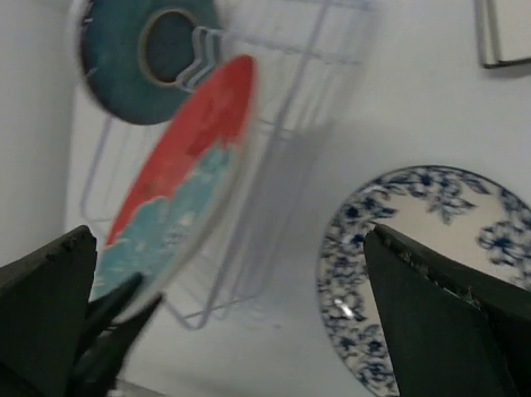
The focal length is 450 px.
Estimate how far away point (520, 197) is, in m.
0.36
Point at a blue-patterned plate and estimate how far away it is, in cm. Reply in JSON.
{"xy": [457, 212], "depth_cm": 38.3}
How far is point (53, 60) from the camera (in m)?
1.03
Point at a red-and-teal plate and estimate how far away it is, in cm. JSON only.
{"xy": [182, 186], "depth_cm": 32.9}
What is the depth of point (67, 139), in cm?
104.3
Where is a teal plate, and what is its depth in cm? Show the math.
Position in the image: (137, 13)
Edges: (75, 3), (194, 58)
Size in pixels = sqrt((194 - 75)**2 + (58 - 3)**2) = 131 px
Actual size ~ 15.0 cm
Depth = focal length * actual size / size in pixels = 450 * 15.0 / 131 = 51.5 cm
